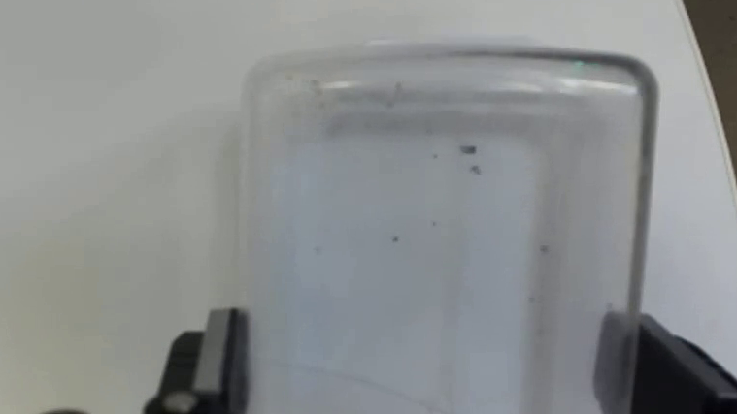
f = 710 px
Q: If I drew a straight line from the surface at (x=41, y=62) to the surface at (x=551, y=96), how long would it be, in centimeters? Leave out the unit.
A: 16.5
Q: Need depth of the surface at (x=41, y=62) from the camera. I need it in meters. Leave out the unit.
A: 0.237
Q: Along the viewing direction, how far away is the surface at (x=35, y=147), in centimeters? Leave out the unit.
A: 24.0
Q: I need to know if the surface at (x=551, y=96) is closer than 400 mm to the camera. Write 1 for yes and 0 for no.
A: 1
